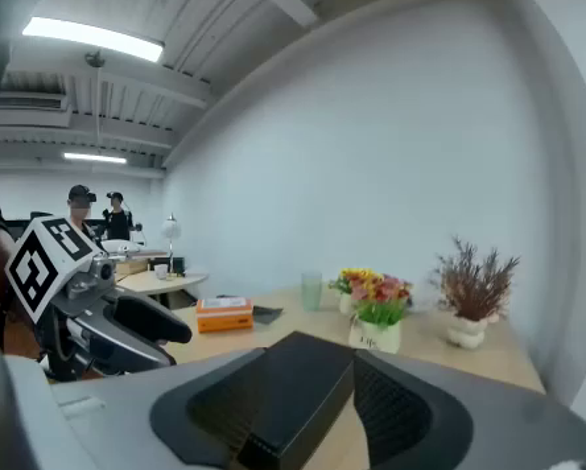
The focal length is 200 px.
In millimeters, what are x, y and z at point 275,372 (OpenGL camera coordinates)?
(-27, -179, -226)

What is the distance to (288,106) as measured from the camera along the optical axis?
1.428 metres

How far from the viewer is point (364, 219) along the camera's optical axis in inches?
39.20

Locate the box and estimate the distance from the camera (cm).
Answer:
[287, 403], 17.3 cm

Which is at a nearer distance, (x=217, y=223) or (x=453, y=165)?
(x=453, y=165)

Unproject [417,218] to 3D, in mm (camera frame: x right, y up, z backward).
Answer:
(565, 85, -807)

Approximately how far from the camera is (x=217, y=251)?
214.4 cm

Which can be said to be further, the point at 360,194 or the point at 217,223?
the point at 217,223

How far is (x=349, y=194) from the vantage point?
106.6 cm

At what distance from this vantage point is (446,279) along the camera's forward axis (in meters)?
0.443

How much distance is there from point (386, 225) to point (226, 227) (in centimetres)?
157.0

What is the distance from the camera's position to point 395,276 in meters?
0.871

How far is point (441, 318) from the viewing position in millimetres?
549

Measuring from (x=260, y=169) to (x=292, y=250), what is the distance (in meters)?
0.747

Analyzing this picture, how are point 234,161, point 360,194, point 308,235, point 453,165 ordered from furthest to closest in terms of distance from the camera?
point 234,161
point 308,235
point 360,194
point 453,165

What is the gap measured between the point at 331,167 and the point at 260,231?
0.771m

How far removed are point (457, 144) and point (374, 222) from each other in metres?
0.540

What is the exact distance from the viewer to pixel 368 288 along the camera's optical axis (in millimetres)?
407
